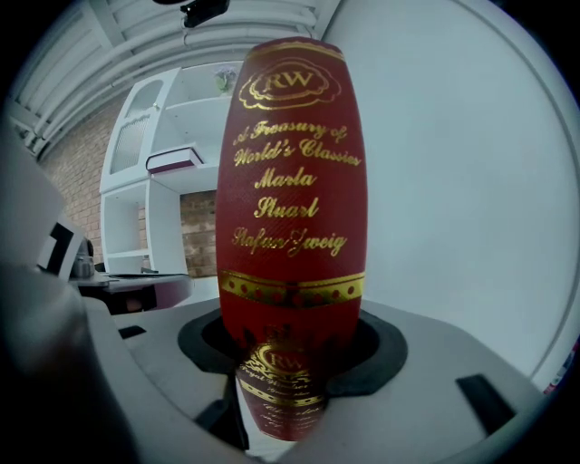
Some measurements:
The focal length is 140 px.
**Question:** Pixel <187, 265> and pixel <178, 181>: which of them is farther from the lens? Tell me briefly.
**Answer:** Pixel <187, 265> is further.

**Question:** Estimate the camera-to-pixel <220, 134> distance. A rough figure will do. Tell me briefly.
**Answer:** 0.59 m, roughly.

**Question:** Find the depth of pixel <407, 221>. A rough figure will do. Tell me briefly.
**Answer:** Pixel <407, 221> sits about 0.45 m away.

